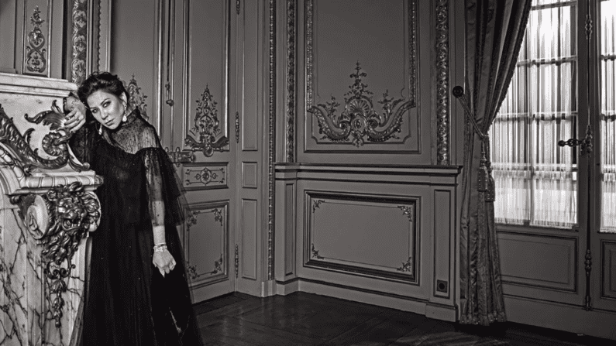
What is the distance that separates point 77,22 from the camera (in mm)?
3127

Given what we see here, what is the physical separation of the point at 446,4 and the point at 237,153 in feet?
6.13

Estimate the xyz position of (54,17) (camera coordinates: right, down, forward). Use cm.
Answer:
(-136, -83, 300)

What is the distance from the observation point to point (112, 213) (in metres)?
2.23

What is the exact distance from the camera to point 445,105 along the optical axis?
3.70 metres

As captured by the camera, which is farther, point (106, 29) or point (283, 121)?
point (283, 121)

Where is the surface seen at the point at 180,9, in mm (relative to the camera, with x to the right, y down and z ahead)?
(-879, -1130, 3879)

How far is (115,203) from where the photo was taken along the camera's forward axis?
224 centimetres

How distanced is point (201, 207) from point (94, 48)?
4.44 ft

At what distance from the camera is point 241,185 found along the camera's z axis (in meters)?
4.35

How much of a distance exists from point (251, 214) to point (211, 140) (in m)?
0.65

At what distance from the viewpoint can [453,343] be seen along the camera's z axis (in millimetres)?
3180

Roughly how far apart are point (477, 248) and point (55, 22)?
278 cm

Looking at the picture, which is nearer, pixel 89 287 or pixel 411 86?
pixel 89 287

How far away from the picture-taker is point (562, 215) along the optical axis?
339 centimetres

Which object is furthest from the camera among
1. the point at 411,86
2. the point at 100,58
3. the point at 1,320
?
the point at 411,86

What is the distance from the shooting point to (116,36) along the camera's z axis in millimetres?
3449

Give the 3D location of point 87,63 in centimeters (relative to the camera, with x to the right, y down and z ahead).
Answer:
(-125, -62, 318)

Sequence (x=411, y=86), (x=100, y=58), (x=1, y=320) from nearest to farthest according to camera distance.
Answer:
(x=1, y=320) → (x=100, y=58) → (x=411, y=86)

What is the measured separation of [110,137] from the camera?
2.30m

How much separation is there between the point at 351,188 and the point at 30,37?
230 centimetres

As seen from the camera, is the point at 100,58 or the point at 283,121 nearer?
the point at 100,58

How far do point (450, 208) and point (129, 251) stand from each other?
7.15 feet
